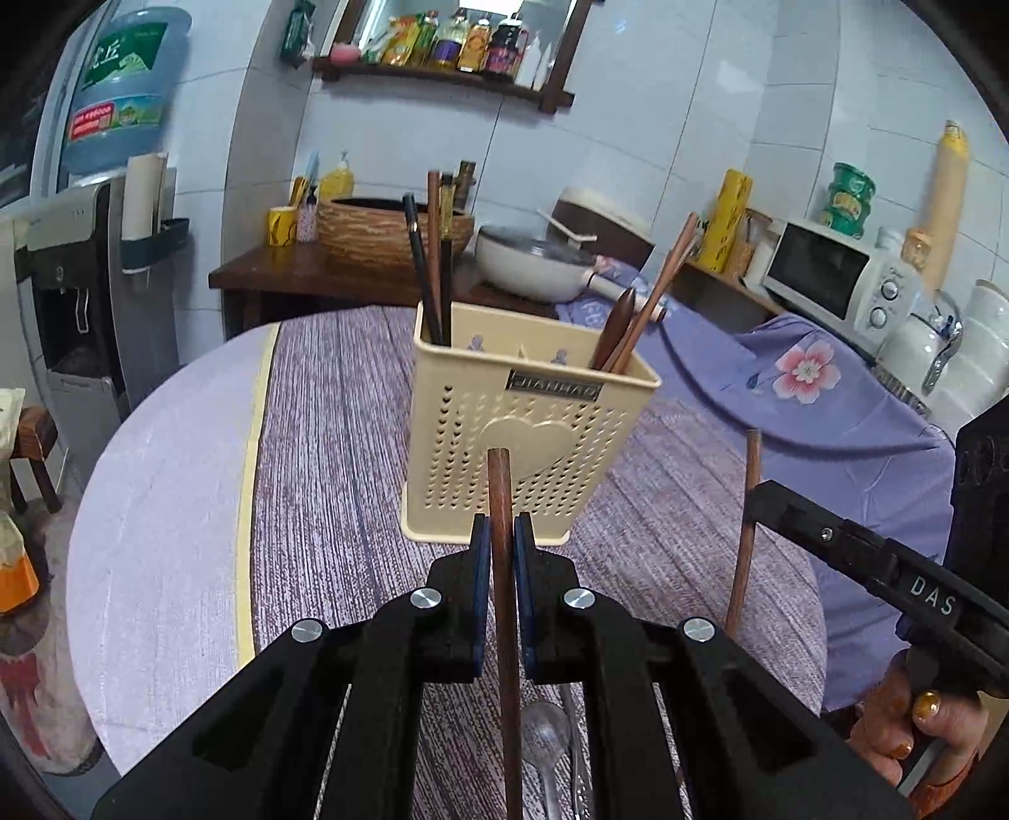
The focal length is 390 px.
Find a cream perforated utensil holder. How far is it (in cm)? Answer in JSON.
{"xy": [513, 383], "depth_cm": 19.8}
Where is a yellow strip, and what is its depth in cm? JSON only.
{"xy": [243, 545], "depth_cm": 21.8}
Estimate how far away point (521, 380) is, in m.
0.198
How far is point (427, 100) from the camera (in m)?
0.819
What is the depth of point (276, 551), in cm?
22.5
